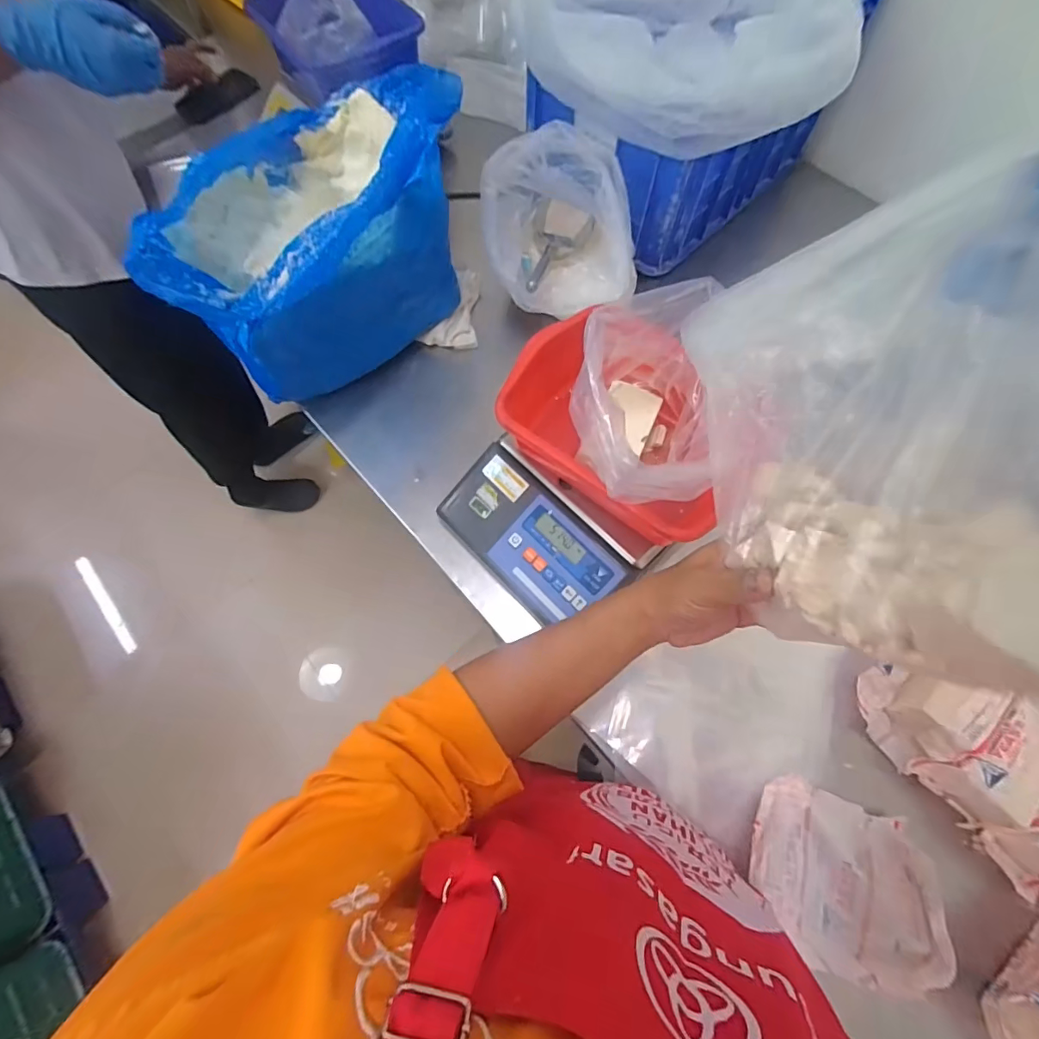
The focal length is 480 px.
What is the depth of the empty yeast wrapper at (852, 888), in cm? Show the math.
Opposite edges: (768, 784), (951, 984)
Actual size ≈ 27.5 cm
Size in the image = √((951 − 768)² + (984 − 784)²) = 271 px
Distance from the camera = focal length × actual size / size in the image = 480 × 27.5 / 271 = 48.7 cm
